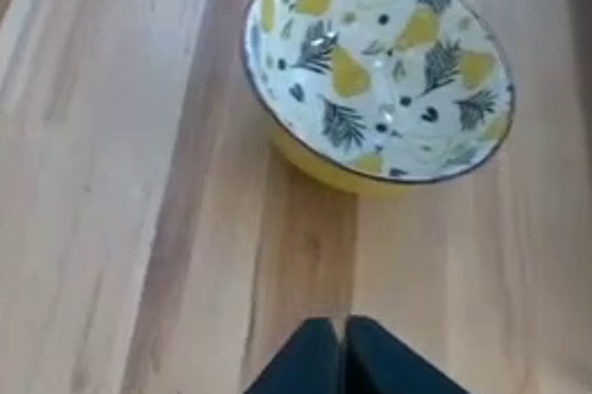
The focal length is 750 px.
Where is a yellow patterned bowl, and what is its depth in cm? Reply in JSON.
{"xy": [379, 69], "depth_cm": 35.9}
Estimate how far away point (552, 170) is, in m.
0.378
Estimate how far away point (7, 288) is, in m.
0.285
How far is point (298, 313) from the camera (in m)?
0.309
